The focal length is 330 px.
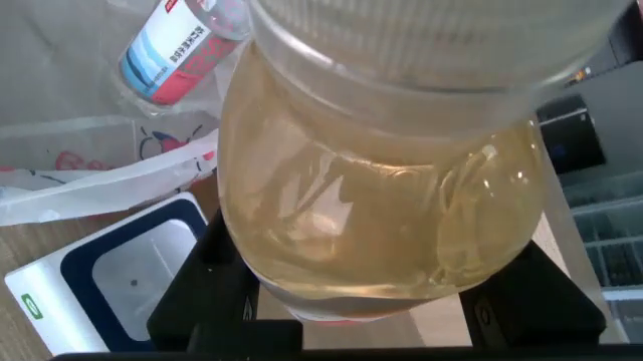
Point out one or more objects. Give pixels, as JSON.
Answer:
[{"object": "bottle", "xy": [383, 201]}]

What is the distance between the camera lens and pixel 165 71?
0.803 feet

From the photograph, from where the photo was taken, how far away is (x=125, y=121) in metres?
0.298

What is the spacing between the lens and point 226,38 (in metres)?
0.222

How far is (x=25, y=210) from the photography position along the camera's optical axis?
191 mm

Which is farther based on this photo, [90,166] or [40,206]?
[90,166]

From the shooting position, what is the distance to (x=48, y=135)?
0.256 m

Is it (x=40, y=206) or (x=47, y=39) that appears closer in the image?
(x=40, y=206)

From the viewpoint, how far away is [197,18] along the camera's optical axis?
0.205m

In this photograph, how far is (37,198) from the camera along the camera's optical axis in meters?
0.190

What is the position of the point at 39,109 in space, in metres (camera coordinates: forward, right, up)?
(0.256, -0.220, 0.053)

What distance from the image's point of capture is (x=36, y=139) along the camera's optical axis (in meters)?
0.251

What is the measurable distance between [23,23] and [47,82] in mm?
48

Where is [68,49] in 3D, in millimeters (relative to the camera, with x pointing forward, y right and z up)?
(279, -214, 110)

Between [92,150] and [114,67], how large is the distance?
0.272ft

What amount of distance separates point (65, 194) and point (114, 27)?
0.629 feet
